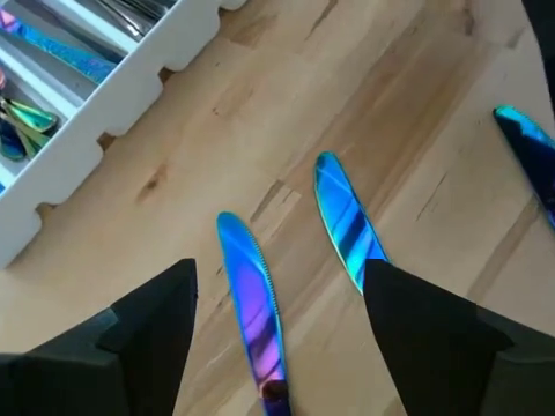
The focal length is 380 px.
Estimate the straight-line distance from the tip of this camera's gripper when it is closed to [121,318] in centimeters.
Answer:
5.2

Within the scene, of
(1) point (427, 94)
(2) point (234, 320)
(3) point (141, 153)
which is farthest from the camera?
(3) point (141, 153)

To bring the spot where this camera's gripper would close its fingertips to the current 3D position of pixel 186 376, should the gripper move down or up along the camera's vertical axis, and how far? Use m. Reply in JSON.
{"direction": "down", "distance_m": 0.062}

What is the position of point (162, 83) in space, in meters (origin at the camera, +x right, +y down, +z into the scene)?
(-0.079, -0.085, 0.251)

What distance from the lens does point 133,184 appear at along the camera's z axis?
0.751ft

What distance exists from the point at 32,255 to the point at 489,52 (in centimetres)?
29.2

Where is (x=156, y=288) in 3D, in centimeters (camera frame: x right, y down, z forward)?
(-2.7, 1.8, 8.2)

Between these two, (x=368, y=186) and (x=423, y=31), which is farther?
(x=423, y=31)

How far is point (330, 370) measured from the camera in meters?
0.166

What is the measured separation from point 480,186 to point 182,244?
153 mm

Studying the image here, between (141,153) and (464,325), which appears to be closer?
(464,325)

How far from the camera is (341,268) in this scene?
182 millimetres

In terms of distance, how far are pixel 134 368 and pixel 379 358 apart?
0.422 feet

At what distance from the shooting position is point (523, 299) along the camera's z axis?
0.528ft

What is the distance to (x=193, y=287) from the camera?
9.8cm

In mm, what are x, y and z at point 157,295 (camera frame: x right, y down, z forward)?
(-26, 19, 78)

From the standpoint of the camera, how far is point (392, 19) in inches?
9.05

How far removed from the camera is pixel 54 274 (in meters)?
0.217

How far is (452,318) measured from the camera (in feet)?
0.235

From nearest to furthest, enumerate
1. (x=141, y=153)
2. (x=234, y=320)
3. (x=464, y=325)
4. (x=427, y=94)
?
(x=464, y=325), (x=234, y=320), (x=427, y=94), (x=141, y=153)

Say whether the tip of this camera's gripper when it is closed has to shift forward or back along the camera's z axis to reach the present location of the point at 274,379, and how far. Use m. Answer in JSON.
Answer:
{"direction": "forward", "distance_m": 0.058}

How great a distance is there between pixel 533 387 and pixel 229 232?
15.9 cm

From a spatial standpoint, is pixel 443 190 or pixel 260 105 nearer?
pixel 443 190

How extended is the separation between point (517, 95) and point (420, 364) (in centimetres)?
17.1

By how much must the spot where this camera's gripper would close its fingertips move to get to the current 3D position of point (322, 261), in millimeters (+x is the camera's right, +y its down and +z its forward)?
(20, 6, 75)

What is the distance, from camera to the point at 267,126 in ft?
0.728

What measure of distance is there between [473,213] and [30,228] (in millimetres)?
247
